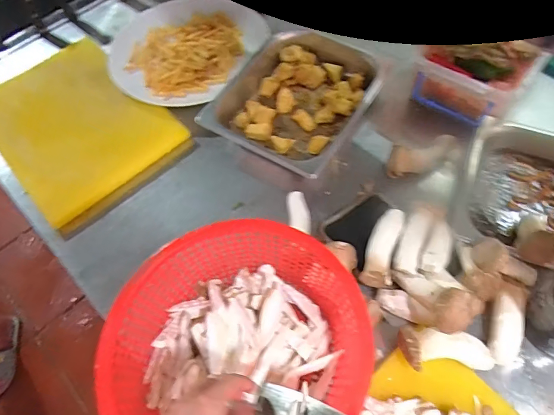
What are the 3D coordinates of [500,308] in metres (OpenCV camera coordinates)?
(0.334, 0.152, 0.599)

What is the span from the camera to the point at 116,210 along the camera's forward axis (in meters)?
0.797

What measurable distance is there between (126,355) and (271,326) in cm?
20.3

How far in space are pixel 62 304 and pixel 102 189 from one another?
0.898 metres

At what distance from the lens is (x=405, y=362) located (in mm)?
574

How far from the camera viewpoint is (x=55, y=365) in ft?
4.854

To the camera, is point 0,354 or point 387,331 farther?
point 0,354

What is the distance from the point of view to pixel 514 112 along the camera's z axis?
88.6 cm

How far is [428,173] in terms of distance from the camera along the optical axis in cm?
75.8

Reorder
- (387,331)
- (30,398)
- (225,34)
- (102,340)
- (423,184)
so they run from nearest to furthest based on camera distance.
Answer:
(102,340) < (387,331) < (423,184) < (225,34) < (30,398)

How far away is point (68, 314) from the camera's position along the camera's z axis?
152.7 centimetres

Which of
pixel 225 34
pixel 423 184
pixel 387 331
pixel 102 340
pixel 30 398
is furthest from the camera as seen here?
pixel 30 398

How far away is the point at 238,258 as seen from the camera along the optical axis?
0.670 metres

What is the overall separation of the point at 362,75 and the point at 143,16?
21.46 inches

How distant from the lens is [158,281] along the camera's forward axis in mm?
620

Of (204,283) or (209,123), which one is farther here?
(209,123)

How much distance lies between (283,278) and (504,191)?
0.418 meters

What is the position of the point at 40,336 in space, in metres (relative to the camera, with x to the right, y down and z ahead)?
(-0.817, 0.449, 1.497)

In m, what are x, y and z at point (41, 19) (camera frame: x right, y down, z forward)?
(-0.562, -0.451, 1.035)

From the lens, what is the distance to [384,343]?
2.047 ft

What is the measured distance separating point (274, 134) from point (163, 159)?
22.6 centimetres

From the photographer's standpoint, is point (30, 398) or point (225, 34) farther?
point (30, 398)

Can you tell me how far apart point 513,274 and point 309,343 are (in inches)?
12.46
